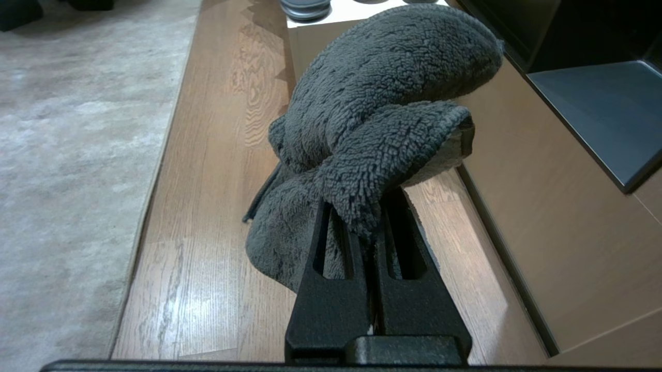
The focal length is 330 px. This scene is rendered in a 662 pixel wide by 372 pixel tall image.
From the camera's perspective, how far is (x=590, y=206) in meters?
0.507

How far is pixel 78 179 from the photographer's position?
1.015m

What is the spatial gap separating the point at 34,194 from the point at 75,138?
241 mm

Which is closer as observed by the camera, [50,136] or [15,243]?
[15,243]

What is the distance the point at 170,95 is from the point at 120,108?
0.608ft

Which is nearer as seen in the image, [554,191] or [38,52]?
[554,191]

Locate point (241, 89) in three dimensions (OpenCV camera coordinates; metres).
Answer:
(-0.338, -0.360, 1.284)

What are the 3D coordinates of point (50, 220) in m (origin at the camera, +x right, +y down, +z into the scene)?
(-0.783, 0.109, 0.923)

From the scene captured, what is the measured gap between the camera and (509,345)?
0.676 metres

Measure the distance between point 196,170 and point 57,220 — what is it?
39.5 cm

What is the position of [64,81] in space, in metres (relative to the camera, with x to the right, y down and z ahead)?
(-1.089, -0.412, 1.361)

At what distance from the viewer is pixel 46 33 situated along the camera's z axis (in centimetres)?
162.9

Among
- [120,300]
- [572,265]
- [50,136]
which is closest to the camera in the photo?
[572,265]

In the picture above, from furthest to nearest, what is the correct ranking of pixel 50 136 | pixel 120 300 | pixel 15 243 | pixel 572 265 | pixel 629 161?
pixel 50 136 > pixel 15 243 > pixel 120 300 > pixel 572 265 > pixel 629 161

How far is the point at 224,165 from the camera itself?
103.5 centimetres

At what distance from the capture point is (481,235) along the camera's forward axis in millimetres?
840

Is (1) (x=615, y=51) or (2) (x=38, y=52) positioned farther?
(2) (x=38, y=52)

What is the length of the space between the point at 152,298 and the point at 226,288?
175 millimetres

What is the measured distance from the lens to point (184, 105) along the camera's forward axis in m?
1.236

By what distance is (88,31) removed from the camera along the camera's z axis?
5.346ft

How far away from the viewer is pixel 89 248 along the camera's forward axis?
33.85 inches

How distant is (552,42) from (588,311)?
46.9 centimetres

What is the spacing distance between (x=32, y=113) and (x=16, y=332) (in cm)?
88.0
